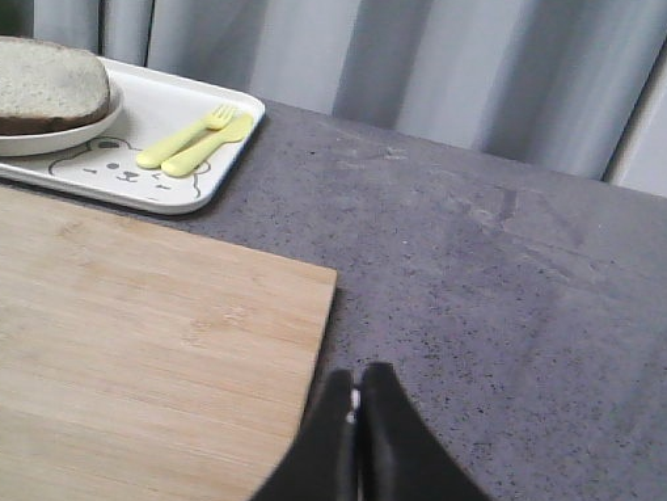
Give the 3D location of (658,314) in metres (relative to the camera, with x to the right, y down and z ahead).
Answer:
(0.256, 0.050, 0.505)

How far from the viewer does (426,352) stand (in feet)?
1.338

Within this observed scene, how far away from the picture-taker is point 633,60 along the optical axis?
2.168 feet

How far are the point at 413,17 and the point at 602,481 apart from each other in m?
0.513

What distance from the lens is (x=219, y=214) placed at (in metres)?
0.500

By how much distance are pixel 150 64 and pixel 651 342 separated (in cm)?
59.7

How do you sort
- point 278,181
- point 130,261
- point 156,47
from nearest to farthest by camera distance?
point 130,261 → point 278,181 → point 156,47

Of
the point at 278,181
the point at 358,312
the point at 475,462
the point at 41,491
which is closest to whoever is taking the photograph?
the point at 41,491

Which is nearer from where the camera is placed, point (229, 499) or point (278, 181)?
point (229, 499)

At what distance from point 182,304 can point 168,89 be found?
375 millimetres

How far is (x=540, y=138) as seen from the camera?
0.724m

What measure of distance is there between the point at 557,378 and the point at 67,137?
0.396 meters

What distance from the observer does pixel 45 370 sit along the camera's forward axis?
317 mm

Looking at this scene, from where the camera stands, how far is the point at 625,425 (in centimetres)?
38.7

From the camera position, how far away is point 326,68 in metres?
0.733

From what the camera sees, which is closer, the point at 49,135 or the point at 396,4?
the point at 49,135

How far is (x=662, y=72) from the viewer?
66.3 centimetres

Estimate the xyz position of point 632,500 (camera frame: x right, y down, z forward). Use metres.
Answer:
(0.157, 0.131, 0.339)

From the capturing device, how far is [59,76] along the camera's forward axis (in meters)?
0.524

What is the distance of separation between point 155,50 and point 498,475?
1.985 feet

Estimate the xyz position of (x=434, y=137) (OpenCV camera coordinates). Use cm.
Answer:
(11.8, -13.2, 74.6)

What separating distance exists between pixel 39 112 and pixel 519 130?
490 millimetres

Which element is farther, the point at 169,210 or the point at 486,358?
the point at 169,210
